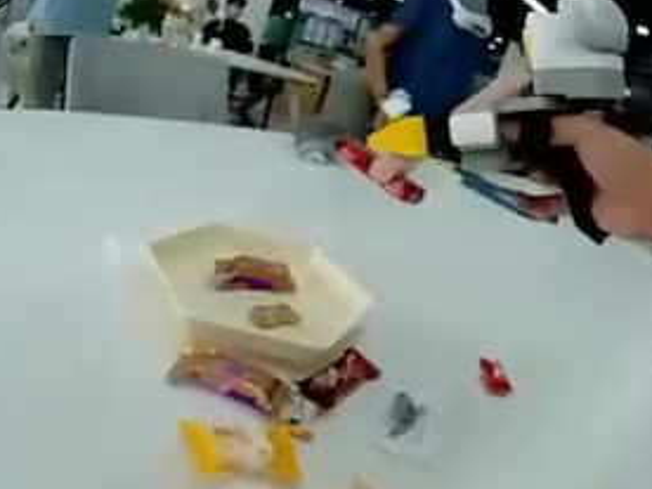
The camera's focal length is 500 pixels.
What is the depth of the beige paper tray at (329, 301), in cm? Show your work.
True size: about 19.8 cm
Edge pixels: (156, 269), (360, 320)
Size in pixels = sqrt((360 - 156)^2 + (320 - 269)^2) = 210 px
Distance = focal length * true size / size in pixels = 500 * 19.8 / 210 = 47.1 cm
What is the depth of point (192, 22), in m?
3.36
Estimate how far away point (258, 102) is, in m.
4.45
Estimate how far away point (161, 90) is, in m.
1.11
